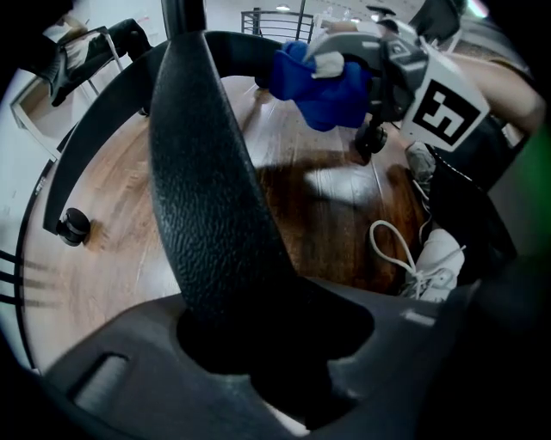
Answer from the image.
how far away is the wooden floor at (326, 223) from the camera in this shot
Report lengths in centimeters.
16.1 cm
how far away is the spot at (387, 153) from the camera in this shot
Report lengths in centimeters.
24.8 cm
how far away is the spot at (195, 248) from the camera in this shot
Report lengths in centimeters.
7.1 cm
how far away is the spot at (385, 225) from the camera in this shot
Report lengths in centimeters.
16.6 cm
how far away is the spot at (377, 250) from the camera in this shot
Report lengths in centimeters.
13.9 cm
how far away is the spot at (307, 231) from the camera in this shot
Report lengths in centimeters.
15.5 cm
